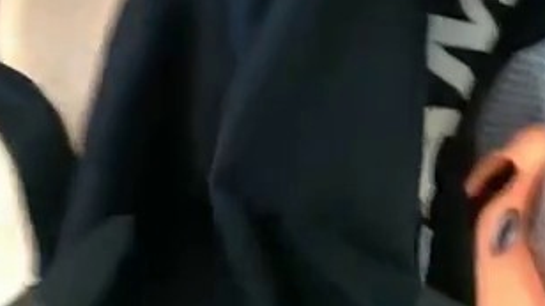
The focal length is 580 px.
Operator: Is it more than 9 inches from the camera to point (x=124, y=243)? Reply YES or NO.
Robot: NO.
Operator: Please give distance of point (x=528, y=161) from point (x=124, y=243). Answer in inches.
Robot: 4.4 inches.
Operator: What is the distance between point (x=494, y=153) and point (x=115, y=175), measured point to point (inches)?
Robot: 3.9 inches.
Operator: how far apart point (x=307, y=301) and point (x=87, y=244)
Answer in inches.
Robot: 1.4 inches.
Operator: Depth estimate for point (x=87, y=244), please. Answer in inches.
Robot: 3.4 inches.
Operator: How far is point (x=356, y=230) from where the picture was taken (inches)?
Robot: 4.6 inches.
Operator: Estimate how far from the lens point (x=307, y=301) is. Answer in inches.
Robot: 3.7 inches.
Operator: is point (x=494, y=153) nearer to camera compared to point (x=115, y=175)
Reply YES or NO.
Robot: NO.
